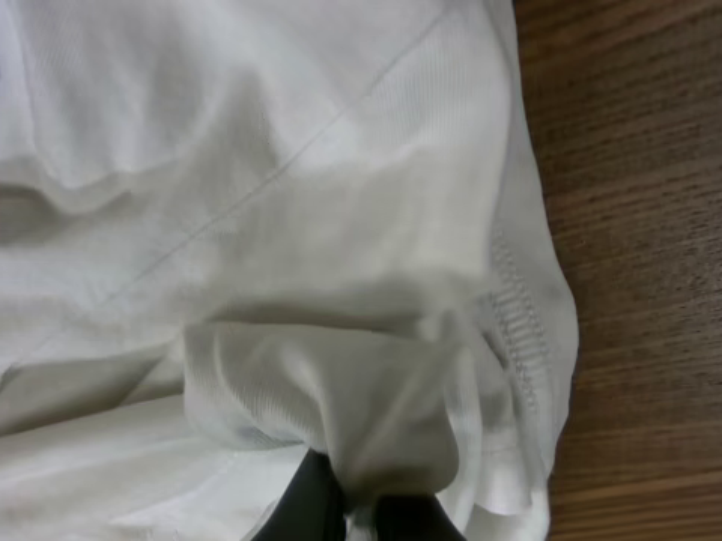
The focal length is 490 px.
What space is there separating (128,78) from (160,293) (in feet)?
0.15

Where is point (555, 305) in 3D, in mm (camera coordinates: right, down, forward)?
(46, 8, 114)

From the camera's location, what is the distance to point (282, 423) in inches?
3.65

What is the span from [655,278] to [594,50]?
2.20 inches

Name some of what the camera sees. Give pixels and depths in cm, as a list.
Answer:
- white garment [266,226]: 10.6 cm

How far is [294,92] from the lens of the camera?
0.299ft

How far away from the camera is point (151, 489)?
0.437 ft

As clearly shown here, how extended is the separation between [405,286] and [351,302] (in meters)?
0.01

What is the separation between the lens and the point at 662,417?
0.13m

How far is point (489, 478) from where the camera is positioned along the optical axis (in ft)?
0.36

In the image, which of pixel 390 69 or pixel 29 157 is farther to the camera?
pixel 29 157

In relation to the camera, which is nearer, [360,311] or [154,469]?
[360,311]

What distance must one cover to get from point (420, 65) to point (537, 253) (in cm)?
5.2

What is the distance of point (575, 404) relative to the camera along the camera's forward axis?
135 mm

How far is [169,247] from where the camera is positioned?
0.361 ft

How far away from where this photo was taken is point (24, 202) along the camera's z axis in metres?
0.12

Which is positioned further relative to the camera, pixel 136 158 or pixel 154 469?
pixel 154 469

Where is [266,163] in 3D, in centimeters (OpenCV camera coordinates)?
(-1.9, -2.2, 10.1)
